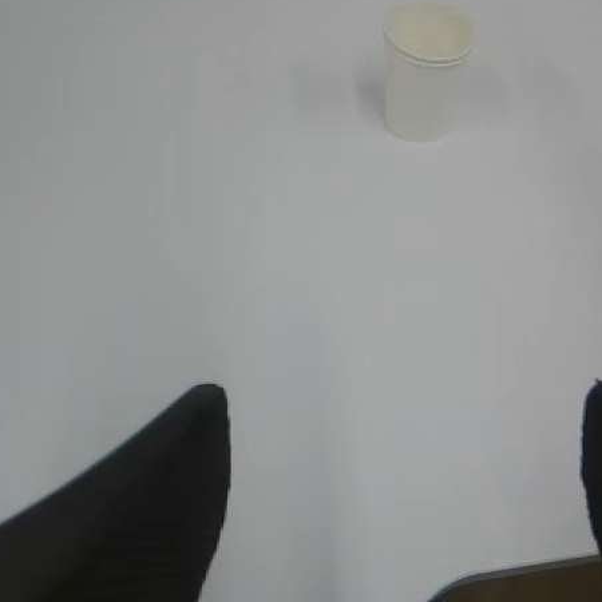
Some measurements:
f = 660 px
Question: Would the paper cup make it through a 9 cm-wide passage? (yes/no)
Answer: yes

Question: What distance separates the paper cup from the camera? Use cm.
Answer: 51.4 cm

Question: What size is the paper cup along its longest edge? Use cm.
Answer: 10.2 cm

